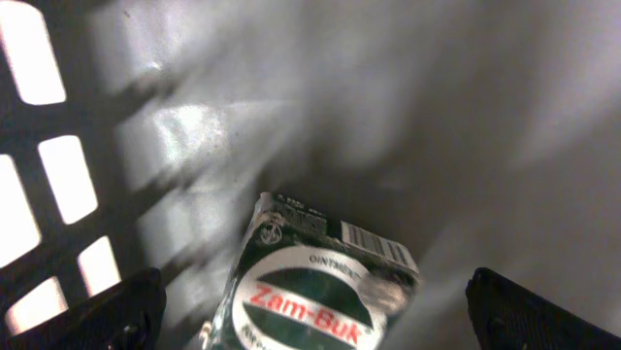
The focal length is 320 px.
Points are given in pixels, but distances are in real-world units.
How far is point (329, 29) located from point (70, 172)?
0.365ft

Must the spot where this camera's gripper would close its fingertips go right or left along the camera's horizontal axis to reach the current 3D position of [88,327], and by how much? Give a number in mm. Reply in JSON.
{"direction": "left", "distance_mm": 49}

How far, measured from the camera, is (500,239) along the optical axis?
145 mm

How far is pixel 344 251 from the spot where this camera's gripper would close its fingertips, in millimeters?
19

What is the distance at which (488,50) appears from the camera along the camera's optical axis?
0.119 m

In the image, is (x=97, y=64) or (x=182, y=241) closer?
(x=97, y=64)

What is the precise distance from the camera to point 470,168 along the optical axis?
13.3cm

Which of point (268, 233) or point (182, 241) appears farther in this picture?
point (182, 241)

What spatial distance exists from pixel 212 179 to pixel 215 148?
0.042ft

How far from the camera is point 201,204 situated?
12.8cm

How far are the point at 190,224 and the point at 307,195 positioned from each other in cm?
5.0

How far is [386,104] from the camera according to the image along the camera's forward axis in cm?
12.2

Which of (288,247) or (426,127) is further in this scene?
(426,127)

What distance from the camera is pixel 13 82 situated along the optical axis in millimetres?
108

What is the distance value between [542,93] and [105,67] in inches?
6.58

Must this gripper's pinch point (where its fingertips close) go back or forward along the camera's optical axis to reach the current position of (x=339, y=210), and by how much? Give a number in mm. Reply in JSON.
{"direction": "forward", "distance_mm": 39}

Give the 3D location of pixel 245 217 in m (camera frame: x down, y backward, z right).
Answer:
(0.017, -0.131, -0.028)

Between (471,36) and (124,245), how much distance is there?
0.526 ft

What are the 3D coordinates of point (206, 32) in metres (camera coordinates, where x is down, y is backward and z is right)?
(-0.050, -0.110, -0.037)

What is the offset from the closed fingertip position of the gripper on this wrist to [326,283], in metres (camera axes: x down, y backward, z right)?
(0.002, -0.008, 0.005)

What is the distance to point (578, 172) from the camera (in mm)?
138

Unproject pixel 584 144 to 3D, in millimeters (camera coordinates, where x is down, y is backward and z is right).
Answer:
(-14, -134, 117)

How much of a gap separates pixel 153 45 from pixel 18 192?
0.077 m

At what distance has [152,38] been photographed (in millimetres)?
109

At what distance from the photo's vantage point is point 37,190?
0.392ft
